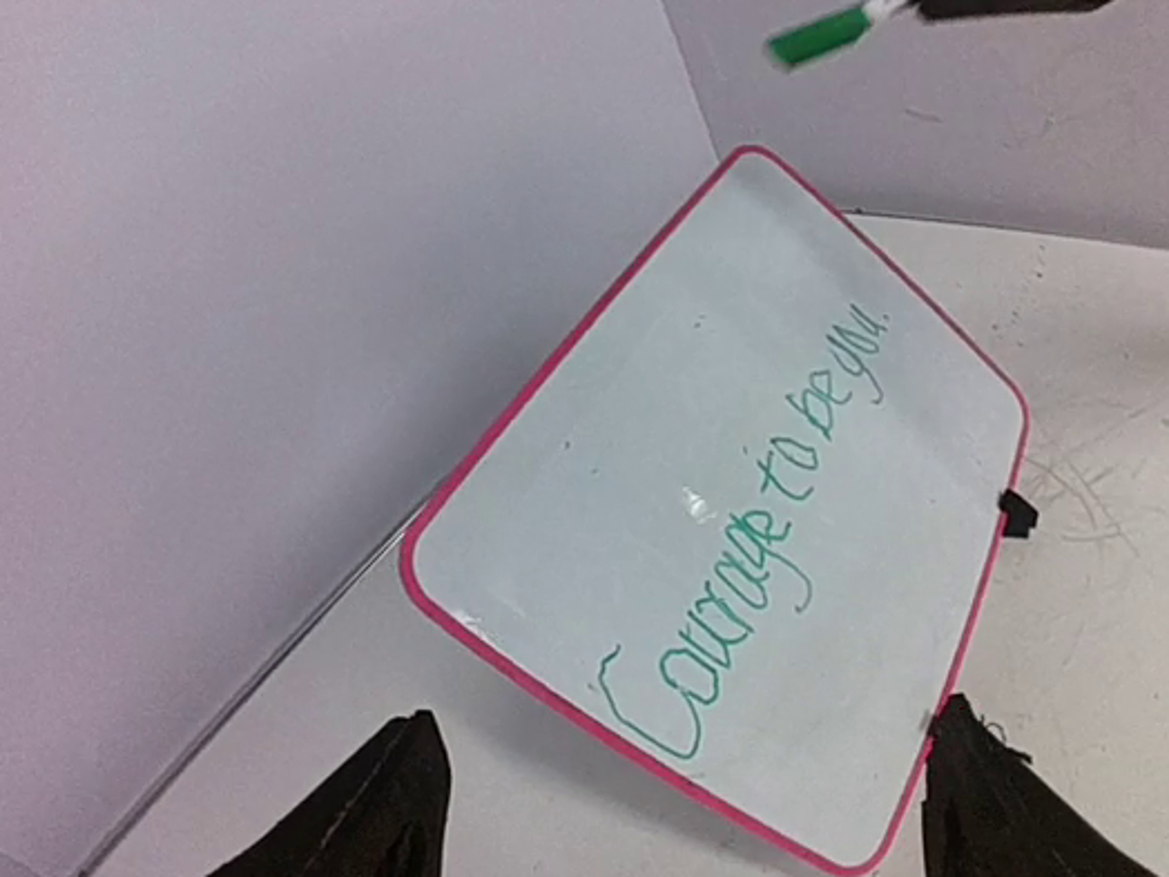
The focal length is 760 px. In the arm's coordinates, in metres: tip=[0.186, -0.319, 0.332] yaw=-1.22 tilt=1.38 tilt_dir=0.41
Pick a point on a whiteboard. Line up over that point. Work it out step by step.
Whiteboard: pixel (717, 538)
Spot straight below the gripper: below the image
Offset right in the image ≈ -0.039 m
Offset up in the image ≈ 0.190 m
Image right, in the arm's axes = (cos(yaw), sin(yaw)) = (cos(-1.22), sin(-1.22)) = (0.344, -0.939)
Image up, in the arm's axes = (-sin(yaw), cos(yaw)) = (0.939, 0.344)
Move = offset right × image right + offset up × image up = -0.039 × (0.344, -0.939) + 0.190 × (0.939, 0.344) = (0.165, 0.102) m
Target = tip + move = (0.186, -0.319) + (0.165, 0.102) = (0.351, -0.217) m
Length of the move = √(0.165² + 0.102²) = 0.194 m
Lined up before moving (within 0.02 m)? 0.194 ≥ 0.02, so no
